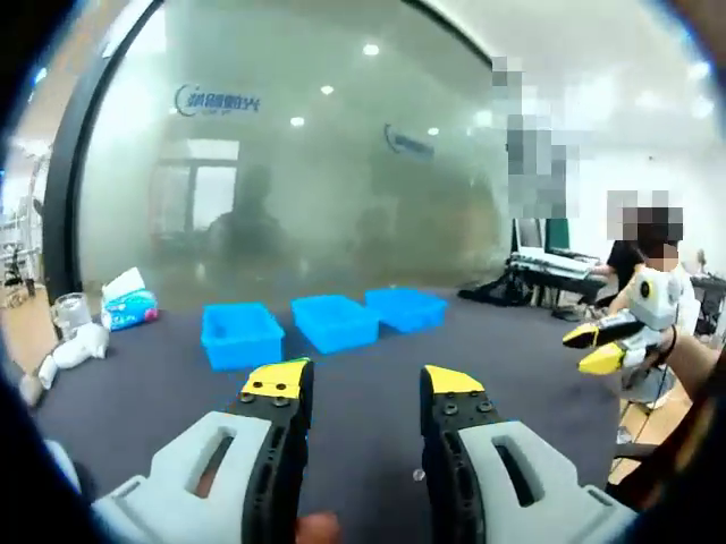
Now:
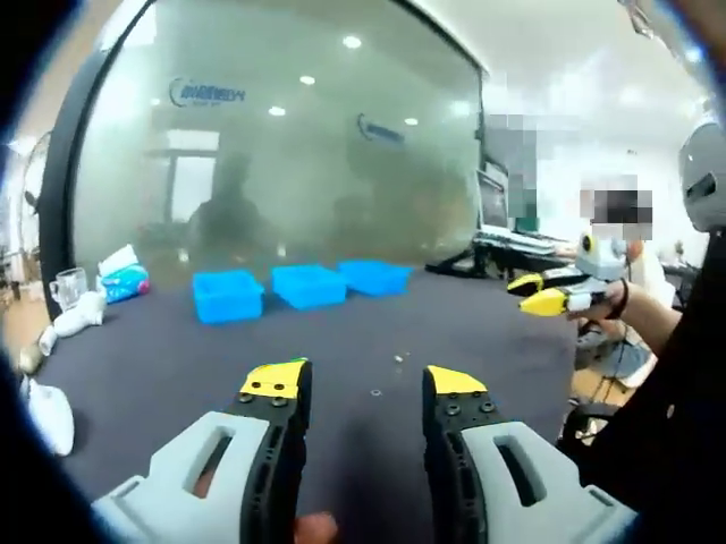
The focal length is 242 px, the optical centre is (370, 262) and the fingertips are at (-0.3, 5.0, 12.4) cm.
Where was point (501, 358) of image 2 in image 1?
[548, 407]
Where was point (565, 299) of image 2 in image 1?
[622, 355]
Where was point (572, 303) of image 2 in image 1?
[628, 359]
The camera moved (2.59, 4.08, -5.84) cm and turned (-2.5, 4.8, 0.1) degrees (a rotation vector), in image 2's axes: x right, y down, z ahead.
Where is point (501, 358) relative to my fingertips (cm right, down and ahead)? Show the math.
Same point in image 1: (548, 407)
Lens distortion: too large to triangulate
Depth by eye ≈ 26.3 cm
Right of the camera ≈ 17.2 cm
Down from the camera ≈ 12.6 cm
Offset = (right, down, depth) - fingertips = (17.2, 12.6, 26.3) - (-0.3, 5.0, 12.4) = (17.5, 7.6, 13.9) cm
Would closing now pinch that exact spot? no
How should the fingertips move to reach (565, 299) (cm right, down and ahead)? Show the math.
Same point in image 1: (622, 355)
Lens distortion: too large to triangulate
Depth by eye ≈ 22.0 cm
Right of the camera ≈ 23.8 cm
Down from the camera ≈ 4.6 cm
Offset = (right, down, depth) - fingertips = (23.8, 4.6, 22.0) - (-0.3, 5.0, 12.4) = (24.1, -0.4, 9.6) cm
Would closing now pinch that exact spot? no
